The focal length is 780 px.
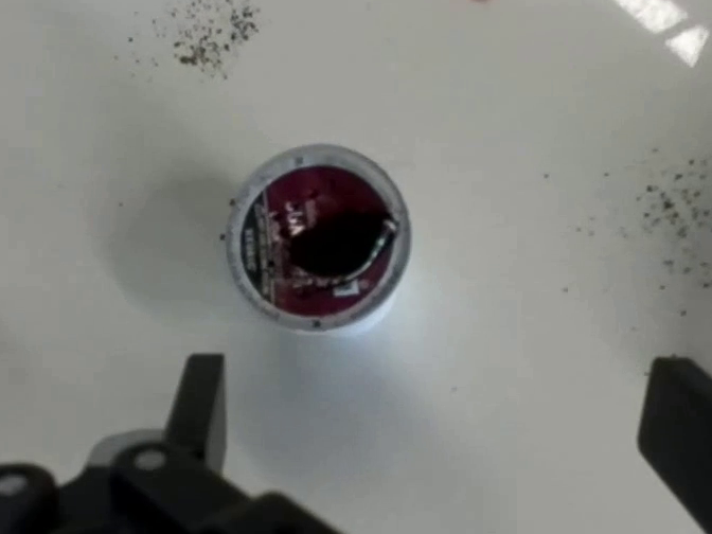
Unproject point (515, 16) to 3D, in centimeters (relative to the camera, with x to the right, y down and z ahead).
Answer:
(5.0, -8.0, 26.1)

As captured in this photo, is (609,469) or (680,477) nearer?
(680,477)

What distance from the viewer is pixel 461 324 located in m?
0.24

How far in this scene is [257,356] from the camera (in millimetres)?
241

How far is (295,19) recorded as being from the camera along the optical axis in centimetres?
27.0

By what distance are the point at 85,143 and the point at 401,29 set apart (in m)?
0.12

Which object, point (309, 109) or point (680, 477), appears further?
point (309, 109)

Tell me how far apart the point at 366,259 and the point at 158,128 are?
0.11m

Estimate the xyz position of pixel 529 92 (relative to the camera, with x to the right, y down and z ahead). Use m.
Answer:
(0.053, -0.054, 0.253)

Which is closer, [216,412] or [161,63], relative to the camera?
[216,412]

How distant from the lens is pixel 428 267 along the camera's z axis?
0.24m

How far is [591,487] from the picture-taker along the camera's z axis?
22.0 cm

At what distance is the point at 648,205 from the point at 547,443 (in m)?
0.08

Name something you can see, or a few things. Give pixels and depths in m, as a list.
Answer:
- coffee pod (319, 239): 0.203 m

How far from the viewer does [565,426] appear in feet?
0.74

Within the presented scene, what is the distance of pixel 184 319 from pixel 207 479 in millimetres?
144

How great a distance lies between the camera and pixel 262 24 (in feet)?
0.89

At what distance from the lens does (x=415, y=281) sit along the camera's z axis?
0.24 meters
